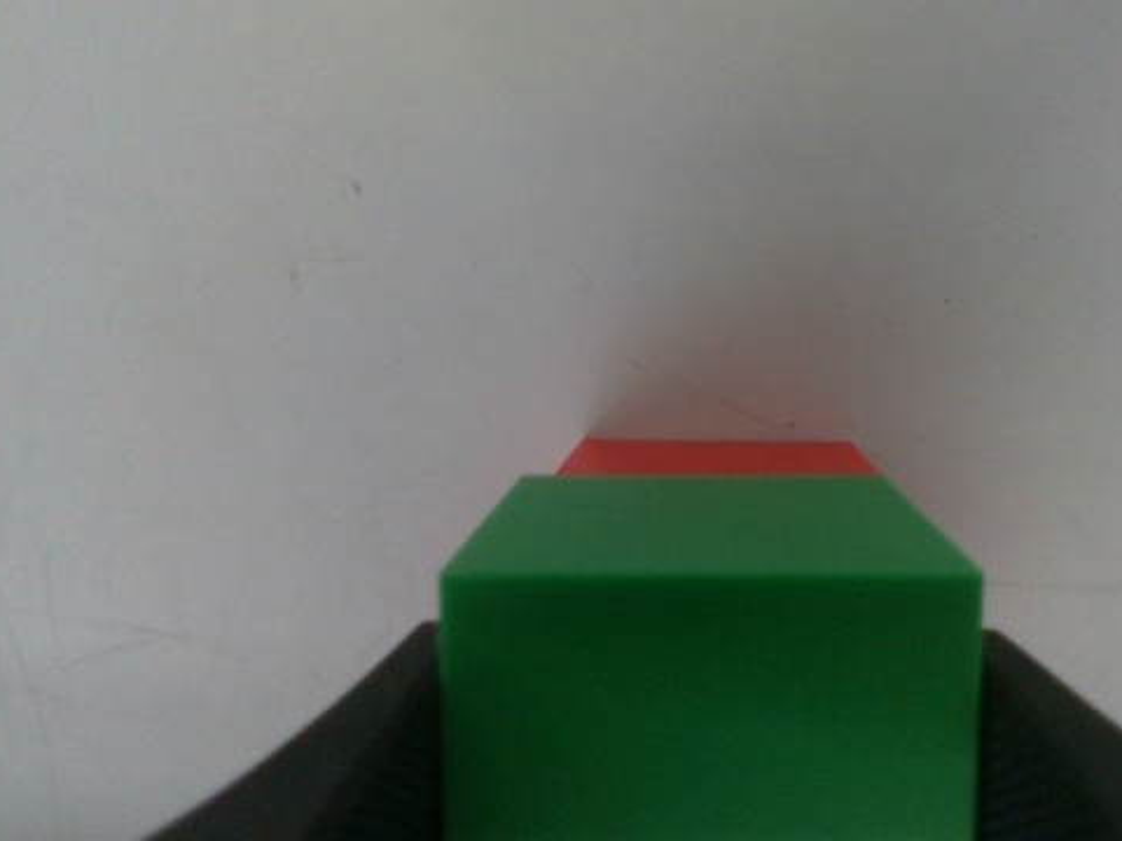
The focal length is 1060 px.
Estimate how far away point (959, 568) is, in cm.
11.2
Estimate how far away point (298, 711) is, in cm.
19.8
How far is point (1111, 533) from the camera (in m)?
0.188
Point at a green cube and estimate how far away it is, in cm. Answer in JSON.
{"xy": [709, 634], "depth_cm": 11.0}
